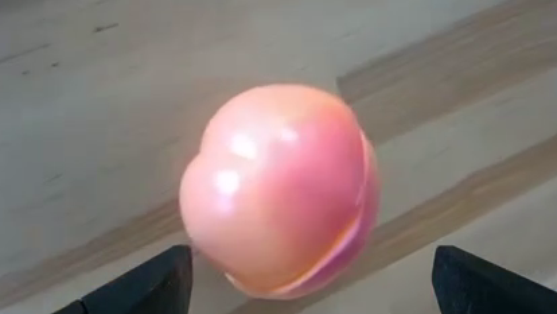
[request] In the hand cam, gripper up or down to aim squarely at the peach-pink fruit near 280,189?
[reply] As shown by the wrist cam, the gripper reaches the peach-pink fruit near 280,189 in aim by moving up.
